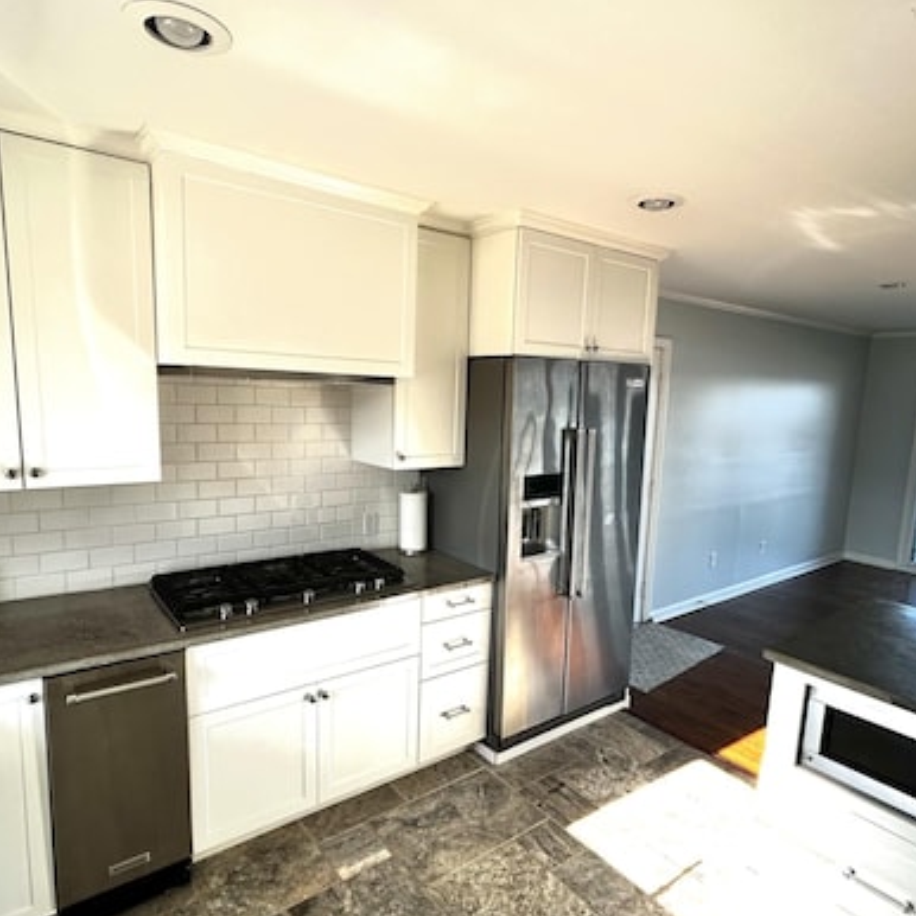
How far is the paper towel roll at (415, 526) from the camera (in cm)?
300.0
